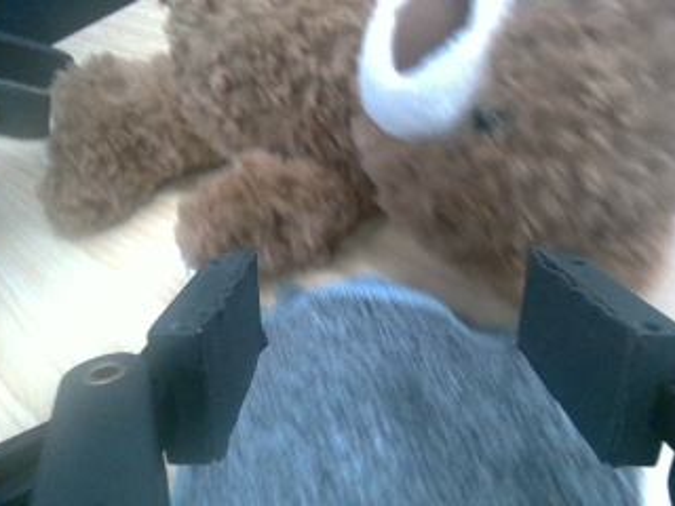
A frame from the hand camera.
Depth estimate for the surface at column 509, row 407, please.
~0.128 meters
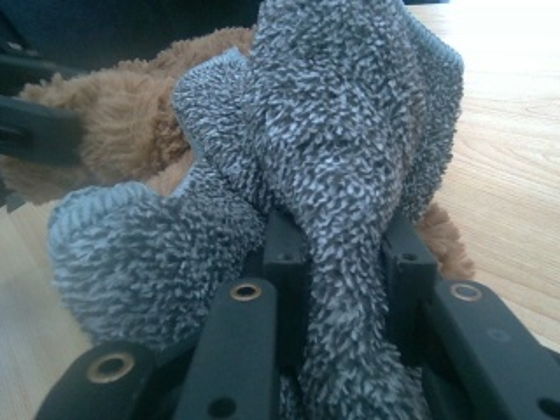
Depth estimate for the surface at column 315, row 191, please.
~0.081 meters
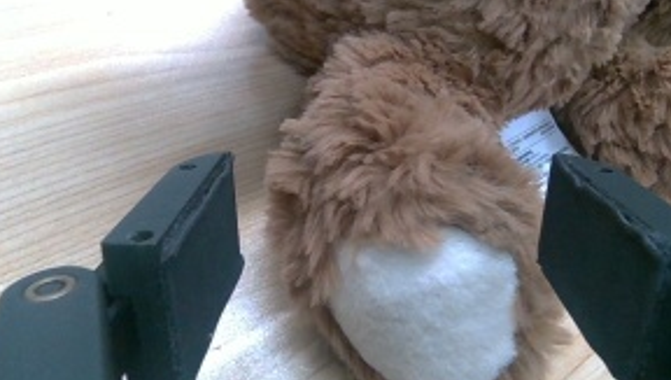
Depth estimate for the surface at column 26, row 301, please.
~0.070 meters
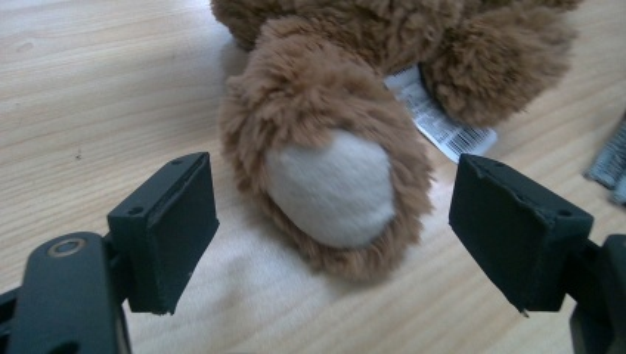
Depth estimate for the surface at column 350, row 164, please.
~0.109 meters
